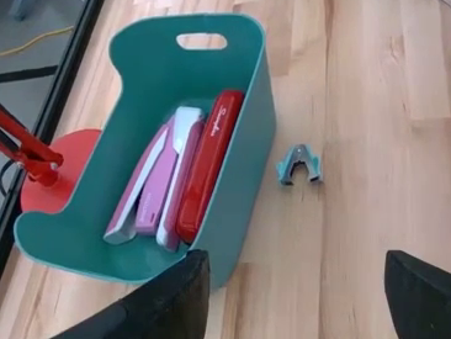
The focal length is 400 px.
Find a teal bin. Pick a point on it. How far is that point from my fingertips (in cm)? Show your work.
Where the fingertips would meet: pixel (301, 272), depth ≈ 11.0 cm
Teal bin: pixel (175, 75), depth ≈ 47.2 cm
Forward = object depth - fingertip depth = 47.2 - 11.0 = 36.2 cm
Right of the fingertips ≈ -11.6 cm
Down from the fingertips ≈ -16.9 cm
Distance = √(forward² + right² + down²) = √(36.2² + (-11.6)² + (-16.9)²) = 41.6 cm
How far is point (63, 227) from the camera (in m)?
0.389
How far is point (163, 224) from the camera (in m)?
0.404
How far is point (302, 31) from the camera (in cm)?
52.7
